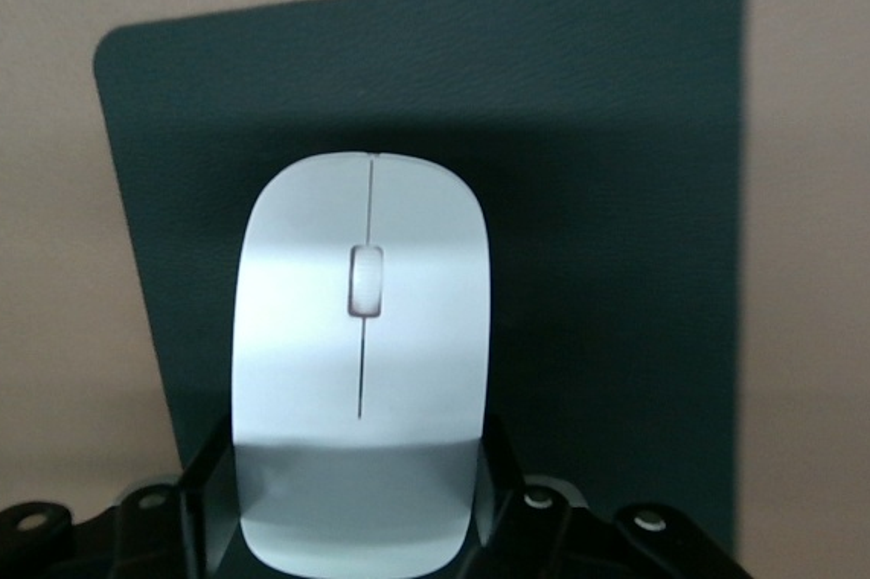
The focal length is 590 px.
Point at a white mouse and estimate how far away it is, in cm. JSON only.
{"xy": [363, 328], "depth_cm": 13.8}
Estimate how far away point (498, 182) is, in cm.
15.5
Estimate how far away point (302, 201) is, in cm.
13.6
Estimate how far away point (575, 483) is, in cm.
17.3
